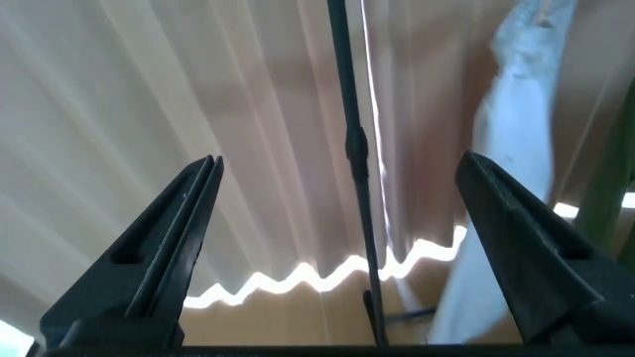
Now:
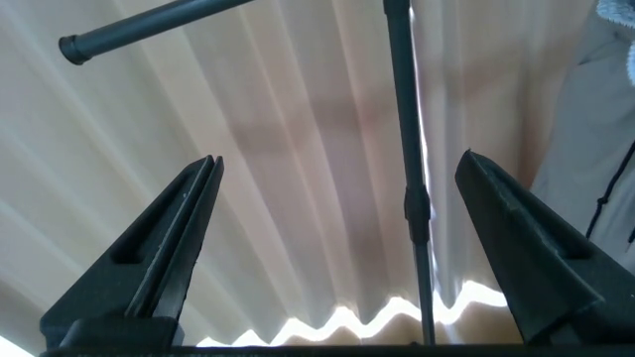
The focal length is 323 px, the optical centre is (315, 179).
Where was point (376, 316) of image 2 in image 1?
[334, 272]
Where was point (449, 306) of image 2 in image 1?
[401, 262]
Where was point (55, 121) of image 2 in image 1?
[4, 72]
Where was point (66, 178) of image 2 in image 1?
[21, 134]
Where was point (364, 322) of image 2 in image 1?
[322, 277]
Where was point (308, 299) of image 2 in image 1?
[270, 256]
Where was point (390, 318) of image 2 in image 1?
[347, 274]
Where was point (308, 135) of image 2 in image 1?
[266, 93]
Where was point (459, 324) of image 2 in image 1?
[410, 278]
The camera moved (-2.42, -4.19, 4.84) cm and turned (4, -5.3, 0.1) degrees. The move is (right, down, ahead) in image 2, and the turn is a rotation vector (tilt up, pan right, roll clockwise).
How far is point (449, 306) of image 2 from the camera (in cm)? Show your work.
Same point in image 1: (401, 262)
Lens distortion: small
Corrected for the turn = (401, 262) rotated by (-4, 5.3, -0.1) degrees = (436, 289)
Shift in y = 289 - 306 = -17 px
Pixels from centre = 289 - 179 = 110 px
Depth = (focal length * move down - pixels from centre * move ahead) / shift = (323 * (-4.19) - 110 * 4.84) / (-17) = (-1353.37 - 532.4) / (-17) = -1885.77 / (-17) = 110.9 cm
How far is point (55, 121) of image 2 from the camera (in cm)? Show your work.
Same point in image 1: (4, 72)
Lens distortion: too large to triangulate
Estimated depth ≈ 55.7 cm
